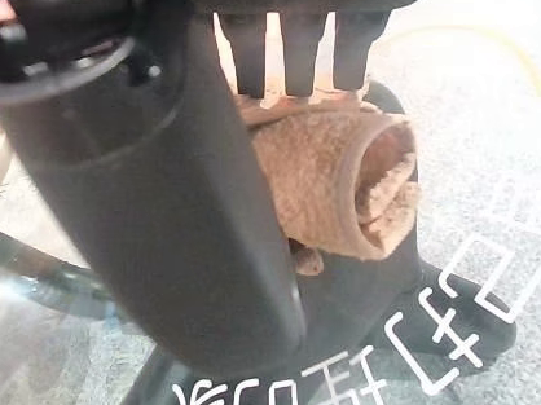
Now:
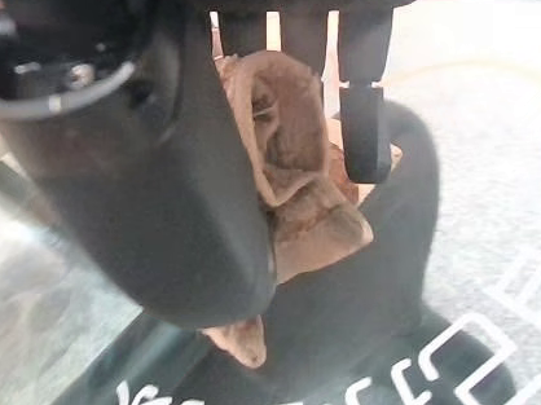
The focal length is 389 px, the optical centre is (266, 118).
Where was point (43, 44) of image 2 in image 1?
on the gripper
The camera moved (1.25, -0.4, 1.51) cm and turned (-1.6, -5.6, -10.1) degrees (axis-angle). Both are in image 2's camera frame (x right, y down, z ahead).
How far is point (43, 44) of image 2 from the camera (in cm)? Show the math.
In image 1: it moves with the camera, so can't triangulate
Estimated depth ≈ 6.0 cm
